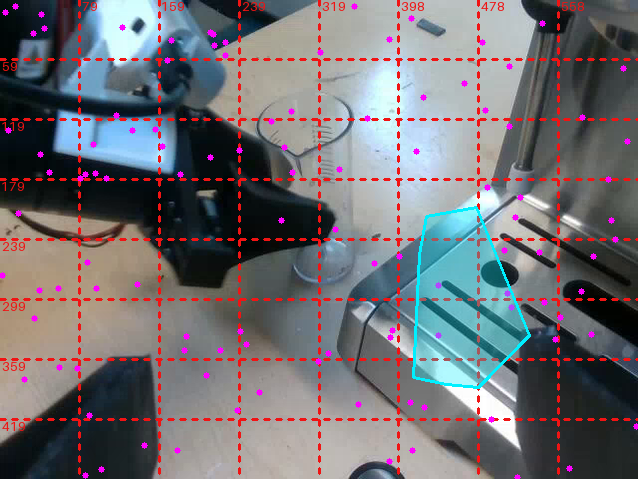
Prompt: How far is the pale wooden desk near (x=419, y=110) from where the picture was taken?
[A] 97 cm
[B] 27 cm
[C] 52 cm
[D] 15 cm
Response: [C] 52 cm

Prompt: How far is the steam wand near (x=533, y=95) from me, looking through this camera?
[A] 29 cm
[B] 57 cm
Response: [A] 29 cm

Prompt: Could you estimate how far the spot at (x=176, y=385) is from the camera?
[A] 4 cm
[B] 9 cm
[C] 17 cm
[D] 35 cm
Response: [D] 35 cm

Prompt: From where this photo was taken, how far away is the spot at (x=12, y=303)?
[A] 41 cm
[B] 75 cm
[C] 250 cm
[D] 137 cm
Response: [A] 41 cm

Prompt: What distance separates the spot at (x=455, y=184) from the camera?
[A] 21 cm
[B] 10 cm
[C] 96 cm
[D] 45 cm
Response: [D] 45 cm

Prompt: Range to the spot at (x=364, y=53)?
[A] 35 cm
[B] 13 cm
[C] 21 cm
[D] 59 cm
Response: [D] 59 cm

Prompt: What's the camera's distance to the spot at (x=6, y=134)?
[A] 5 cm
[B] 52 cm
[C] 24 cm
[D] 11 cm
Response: [C] 24 cm

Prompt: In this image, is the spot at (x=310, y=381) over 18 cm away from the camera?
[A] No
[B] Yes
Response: [B] Yes

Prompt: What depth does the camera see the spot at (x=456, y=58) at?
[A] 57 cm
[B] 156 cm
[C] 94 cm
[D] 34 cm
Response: [A] 57 cm

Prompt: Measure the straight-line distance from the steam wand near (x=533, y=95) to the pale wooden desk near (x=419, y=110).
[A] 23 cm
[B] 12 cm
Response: [A] 23 cm

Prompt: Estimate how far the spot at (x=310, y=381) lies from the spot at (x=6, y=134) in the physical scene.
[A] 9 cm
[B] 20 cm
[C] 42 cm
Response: [B] 20 cm

